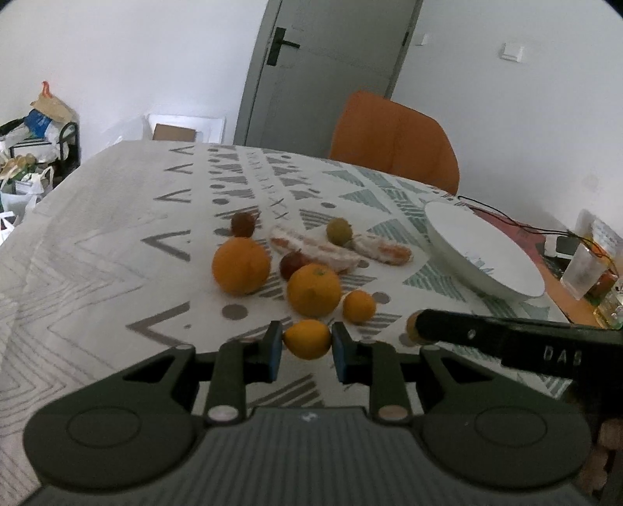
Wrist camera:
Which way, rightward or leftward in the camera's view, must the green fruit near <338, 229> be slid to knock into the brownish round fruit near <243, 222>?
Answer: Leftward
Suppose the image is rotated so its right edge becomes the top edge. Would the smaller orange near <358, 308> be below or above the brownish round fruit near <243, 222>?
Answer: Above
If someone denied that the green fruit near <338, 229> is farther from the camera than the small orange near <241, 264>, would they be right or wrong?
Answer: Wrong
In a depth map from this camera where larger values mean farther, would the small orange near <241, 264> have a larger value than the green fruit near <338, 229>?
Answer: No
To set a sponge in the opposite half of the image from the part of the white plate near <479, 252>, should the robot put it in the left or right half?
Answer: Left
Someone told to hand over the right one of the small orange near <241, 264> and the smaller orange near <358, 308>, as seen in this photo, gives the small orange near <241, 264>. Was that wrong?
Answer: Yes
